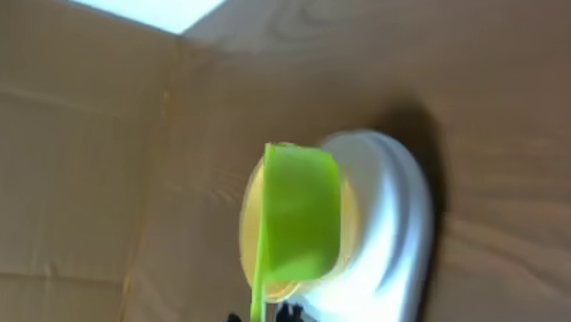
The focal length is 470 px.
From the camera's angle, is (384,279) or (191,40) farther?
(191,40)

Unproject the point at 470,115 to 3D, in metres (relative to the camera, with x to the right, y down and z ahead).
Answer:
(0.124, -0.030, 0.327)

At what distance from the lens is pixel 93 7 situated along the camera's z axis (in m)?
1.000

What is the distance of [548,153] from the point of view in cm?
27.5

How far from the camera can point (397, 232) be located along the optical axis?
31.3 centimetres

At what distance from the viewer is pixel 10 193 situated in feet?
3.045

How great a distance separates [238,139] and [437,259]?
39.2 cm

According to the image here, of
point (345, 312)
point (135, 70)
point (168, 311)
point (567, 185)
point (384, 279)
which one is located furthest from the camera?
point (135, 70)

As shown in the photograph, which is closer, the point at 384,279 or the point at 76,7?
the point at 384,279

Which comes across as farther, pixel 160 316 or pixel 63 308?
pixel 63 308

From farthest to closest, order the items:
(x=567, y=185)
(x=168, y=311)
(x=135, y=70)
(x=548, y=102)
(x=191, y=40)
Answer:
(x=135, y=70) > (x=191, y=40) > (x=168, y=311) > (x=548, y=102) > (x=567, y=185)

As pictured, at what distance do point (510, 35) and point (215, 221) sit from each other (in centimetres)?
46.8

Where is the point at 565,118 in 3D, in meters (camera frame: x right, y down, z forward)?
(0.154, -0.023, 0.271)

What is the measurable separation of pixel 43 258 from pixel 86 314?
0.164 m

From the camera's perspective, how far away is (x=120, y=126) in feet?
3.385

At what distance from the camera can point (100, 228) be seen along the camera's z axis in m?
1.019

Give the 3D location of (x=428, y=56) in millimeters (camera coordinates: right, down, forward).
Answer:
(109, -80, 373)

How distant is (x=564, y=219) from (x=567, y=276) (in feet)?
0.100

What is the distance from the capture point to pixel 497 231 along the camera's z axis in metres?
0.290

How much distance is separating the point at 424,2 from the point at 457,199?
169 mm

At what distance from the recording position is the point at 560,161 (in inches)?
10.57

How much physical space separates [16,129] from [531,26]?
0.949 m

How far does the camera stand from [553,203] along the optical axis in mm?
266
